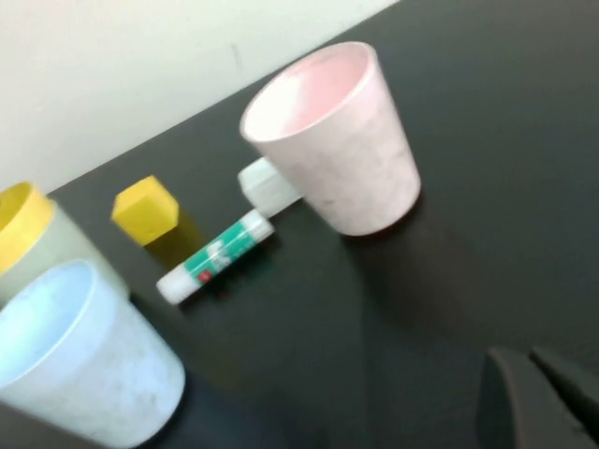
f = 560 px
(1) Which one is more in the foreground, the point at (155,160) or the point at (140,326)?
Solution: The point at (140,326), I think.
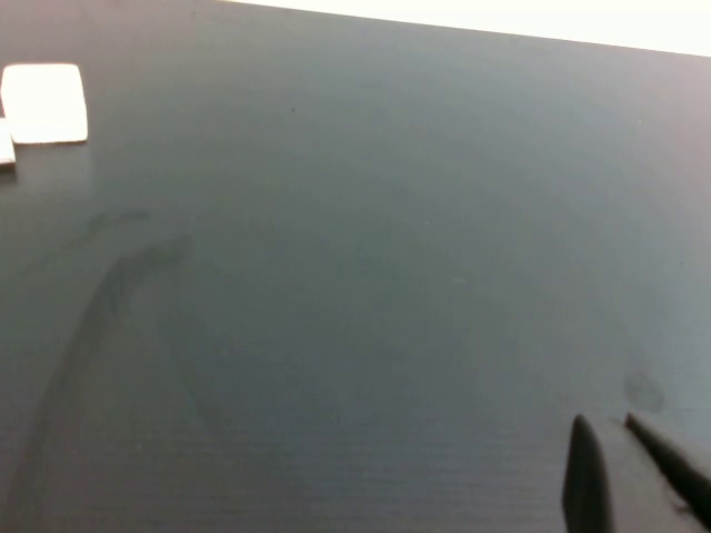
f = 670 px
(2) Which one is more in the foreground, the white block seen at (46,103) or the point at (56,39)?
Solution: The white block seen at (46,103), I think.
